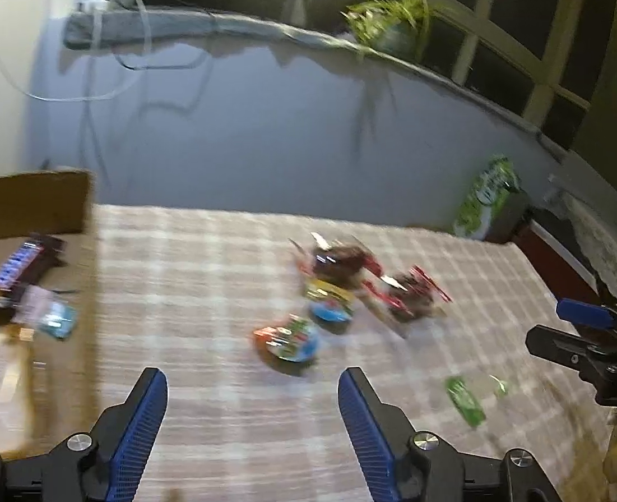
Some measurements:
less depth (pixel <161, 197> vs pixel <345, 491>) - Pixel <345, 491>.
less depth (pixel <136, 60> vs pixel <546, 271>) - Pixel <136, 60>.
less depth (pixel <227, 388> vs pixel <148, 98>) - Pixel <227, 388>.
